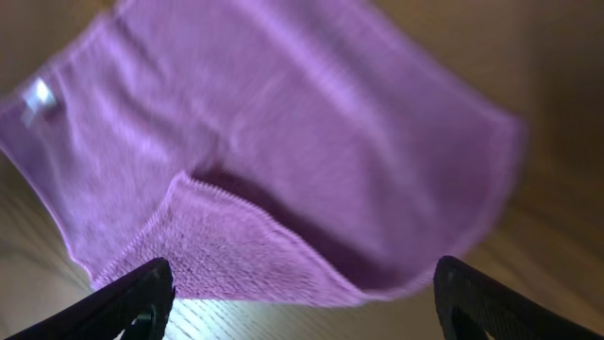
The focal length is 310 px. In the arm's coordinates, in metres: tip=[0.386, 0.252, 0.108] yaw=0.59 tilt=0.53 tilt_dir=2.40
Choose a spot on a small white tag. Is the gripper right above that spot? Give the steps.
Small white tag: pixel (39, 97)
Spot straight below the gripper: (323, 235)
Error right in the image ≈ -0.233 m
Error up in the image ≈ 0.105 m
Image right, in the arm's axes = (cos(yaw), sin(yaw)) = (cos(0.59), sin(0.59)) = (0.831, 0.556)
Image up, in the arm's axes = (-sin(yaw), cos(yaw)) = (-0.556, 0.831)
Move = error right * image right + error up * image up = -0.233 * (0.831, 0.556) + 0.105 * (-0.556, 0.831) = (-0.252, -0.042) m
New position = tip + move = (0.386, 0.252) + (-0.252, -0.042) = (0.134, 0.210) m
Length of the move = sqrt((-0.252)^2 + (-0.042)^2) = 0.255 m
Lined up (within 0.02 m)? 0.255 >= 0.02, so no
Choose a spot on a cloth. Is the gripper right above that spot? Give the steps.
Cloth: pixel (259, 145)
Spot straight below the gripper: (323, 235)
Error right in the image ≈ -0.046 m
Error up in the image ≈ 0.063 m
Image right, in the arm's axes = (cos(yaw), sin(yaw)) = (cos(0.59), sin(0.59)) = (0.831, 0.556)
Image up, in the arm's axes = (-sin(yaw), cos(yaw)) = (-0.556, 0.831)
Move = error right * image right + error up * image up = -0.046 * (0.831, 0.556) + 0.063 * (-0.556, 0.831) = (-0.073, 0.027) m
New position = tip + move = (0.386, 0.252) + (-0.073, 0.027) = (0.313, 0.279) m
Length of the move = sqrt((-0.073)^2 + 0.027^2) = 0.078 m
Lined up (within 0.02 m)? 0.078 >= 0.02, so no
